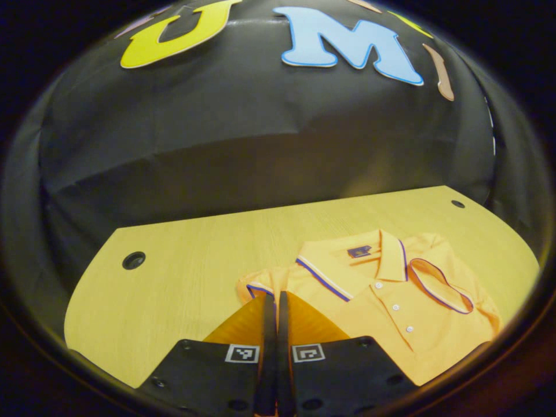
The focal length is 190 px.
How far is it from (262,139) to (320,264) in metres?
0.273

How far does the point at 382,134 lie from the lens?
14.09 inches

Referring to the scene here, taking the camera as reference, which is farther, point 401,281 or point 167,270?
point 167,270

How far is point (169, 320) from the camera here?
15.4 centimetres

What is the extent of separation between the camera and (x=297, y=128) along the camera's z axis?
335 millimetres

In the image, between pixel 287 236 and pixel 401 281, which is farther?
pixel 287 236

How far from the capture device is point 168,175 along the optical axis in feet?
1.113

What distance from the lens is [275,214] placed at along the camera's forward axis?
14.82 inches

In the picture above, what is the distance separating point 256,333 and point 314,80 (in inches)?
17.17

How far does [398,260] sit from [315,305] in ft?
0.459

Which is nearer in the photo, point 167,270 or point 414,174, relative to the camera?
point 167,270

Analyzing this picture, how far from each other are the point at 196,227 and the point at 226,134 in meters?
0.216

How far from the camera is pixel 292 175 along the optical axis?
1.261 ft

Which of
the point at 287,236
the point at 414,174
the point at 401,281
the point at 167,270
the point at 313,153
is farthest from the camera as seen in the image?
the point at 414,174

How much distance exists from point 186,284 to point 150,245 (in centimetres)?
14.9

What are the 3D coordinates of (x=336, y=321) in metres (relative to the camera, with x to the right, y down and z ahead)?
(0.064, 0.138, 0.159)

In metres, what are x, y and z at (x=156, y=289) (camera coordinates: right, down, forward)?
(-0.174, 0.131, 0.200)

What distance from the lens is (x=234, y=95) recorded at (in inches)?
11.31

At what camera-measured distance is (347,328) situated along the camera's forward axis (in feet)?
0.485

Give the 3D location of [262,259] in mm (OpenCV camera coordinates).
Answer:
(-23, 86, 263)

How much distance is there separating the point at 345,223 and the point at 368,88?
0.349 m

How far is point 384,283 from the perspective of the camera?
19.2 cm

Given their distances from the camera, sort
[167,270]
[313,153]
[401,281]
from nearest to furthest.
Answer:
[401,281] < [167,270] < [313,153]
